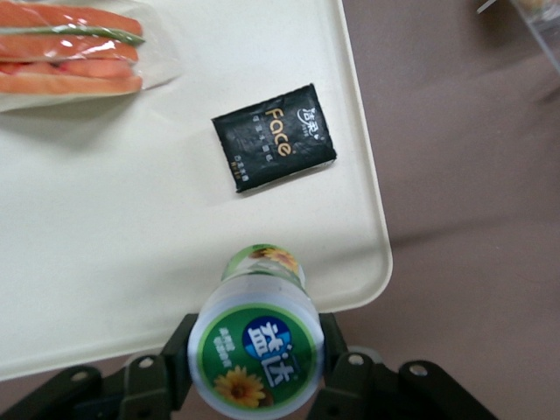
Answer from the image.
Prompt: depth of the point at (314, 287)
I need it in inches. Number only.
Response: 10.4

Prompt: how far away is the black packet from the camera in this shot
I need it in inches. Number only. Not visible? Then just say "unknown".
Response: 8.9

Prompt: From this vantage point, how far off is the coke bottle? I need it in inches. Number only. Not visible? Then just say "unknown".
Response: unknown

